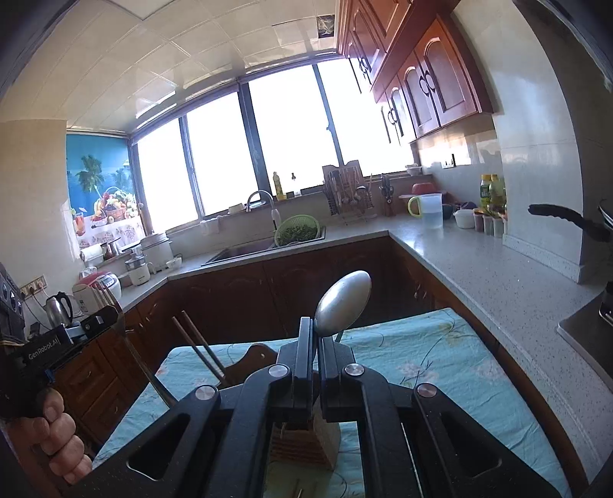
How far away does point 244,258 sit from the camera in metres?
1.300

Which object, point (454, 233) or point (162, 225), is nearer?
point (454, 233)

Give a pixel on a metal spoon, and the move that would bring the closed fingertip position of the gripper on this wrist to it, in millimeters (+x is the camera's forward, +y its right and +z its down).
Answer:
(343, 300), offset (-30, 13, -20)

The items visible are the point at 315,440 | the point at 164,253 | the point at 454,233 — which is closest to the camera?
the point at 315,440

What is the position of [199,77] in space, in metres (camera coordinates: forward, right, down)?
(1.383, -0.956, -1.584)

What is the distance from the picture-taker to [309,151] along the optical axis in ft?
6.144

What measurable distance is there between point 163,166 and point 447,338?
8.159 feet

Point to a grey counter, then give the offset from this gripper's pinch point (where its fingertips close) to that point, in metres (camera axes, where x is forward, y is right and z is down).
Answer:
[498,268], offset (0.353, 0.497, -0.019)

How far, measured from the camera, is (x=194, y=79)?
1391 mm

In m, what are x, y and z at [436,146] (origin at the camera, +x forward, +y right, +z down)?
(1.395, 0.921, -0.846)

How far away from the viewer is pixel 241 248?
166.9 cm

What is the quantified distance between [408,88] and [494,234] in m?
0.960

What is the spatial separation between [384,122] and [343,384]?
84.06 inches

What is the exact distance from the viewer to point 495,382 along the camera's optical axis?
25.2cm

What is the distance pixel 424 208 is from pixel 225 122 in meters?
1.823

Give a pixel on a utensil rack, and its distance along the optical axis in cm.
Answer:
(346, 192), 164.5 cm

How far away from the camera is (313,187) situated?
1.781 meters

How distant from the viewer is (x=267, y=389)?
6.7 centimetres

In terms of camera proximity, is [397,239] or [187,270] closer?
[397,239]

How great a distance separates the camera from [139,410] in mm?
333
